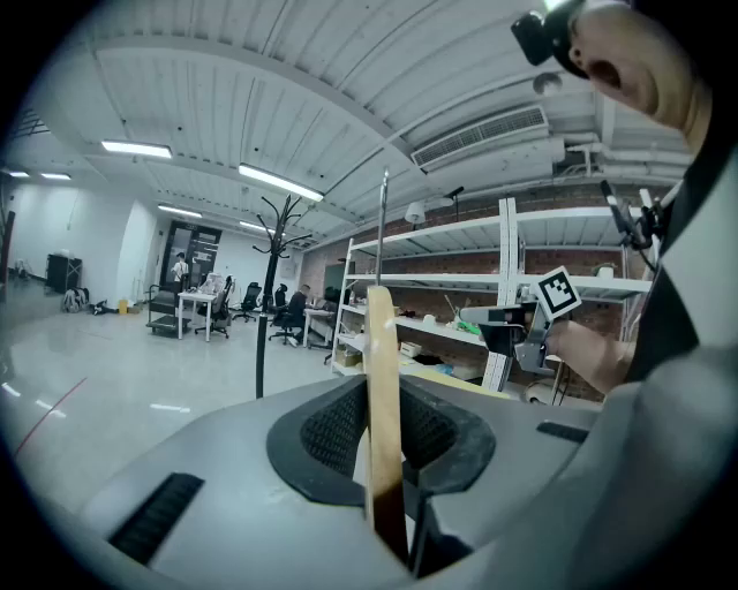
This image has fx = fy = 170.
Estimate how far from the lens the rack near [271, 259] is.
[A] 0.50m
[B] 0.15m
[C] 0.92m
[D] 0.27m

[C] 0.92m

depth of the spot at [404, 292]
[A] 1.20m
[B] 4.73m
[C] 2.38m

[C] 2.38m

Is the spot at [435, 211] more distant from the camera than 4m?
[A] No
[B] Yes

[A] No

Checking: how far is the spot at [336, 286] from my camera right now?
[A] 3.09m
[B] 1.61m

[A] 3.09m

Can you measure the spot at [454, 244] to the rack near [271, 259]?
[A] 2.33m
[B] 3.28m
[C] 1.65m
[D] 4.62m

[C] 1.65m

Camera-wise, the spot at [409, 226] or the spot at [454, 244], which is closer?
[A] the spot at [454, 244]
[B] the spot at [409, 226]

[A] the spot at [454, 244]

Let me check the distance from the spot at [409, 226] to the spot at [404, 292].
[A] 1.01m
[B] 0.39m
[C] 0.63m

[A] 1.01m

